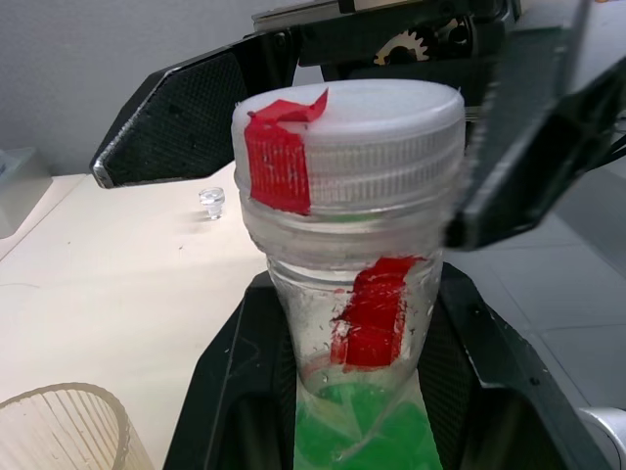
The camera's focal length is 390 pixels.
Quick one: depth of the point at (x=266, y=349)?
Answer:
2.4 in
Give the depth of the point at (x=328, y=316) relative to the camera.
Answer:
2.4 in
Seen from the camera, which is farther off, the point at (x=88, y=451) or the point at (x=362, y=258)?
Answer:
the point at (x=88, y=451)
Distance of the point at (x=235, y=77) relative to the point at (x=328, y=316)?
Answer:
2.5 in
